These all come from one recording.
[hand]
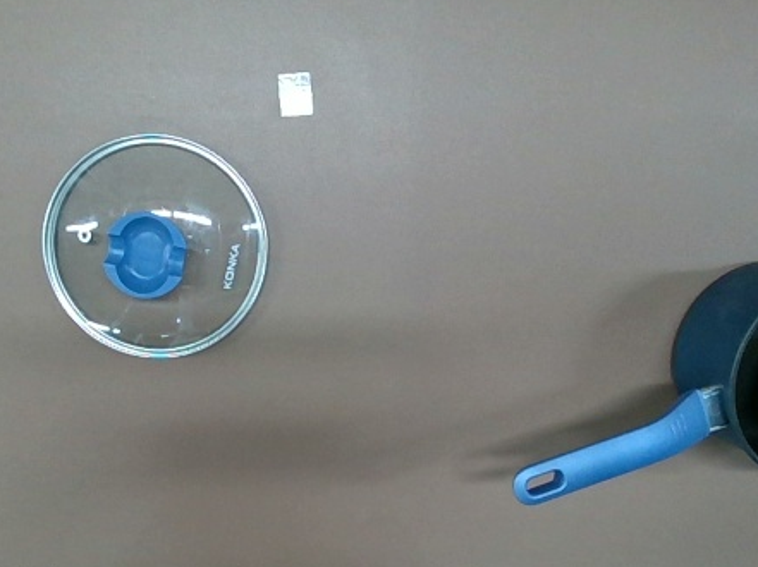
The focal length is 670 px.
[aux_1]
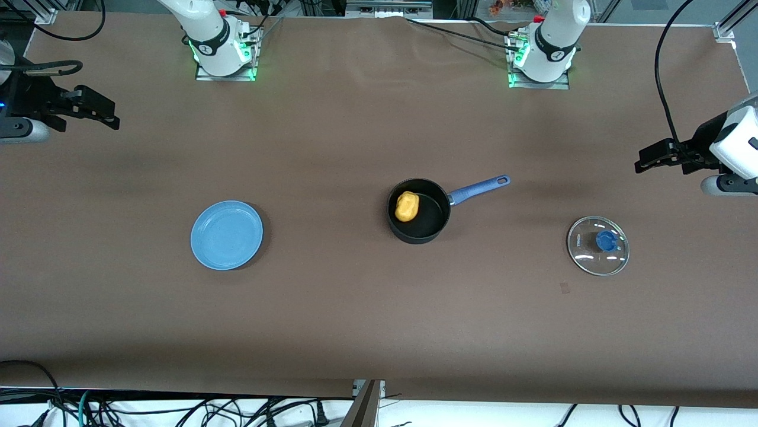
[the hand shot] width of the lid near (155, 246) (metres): 0.169
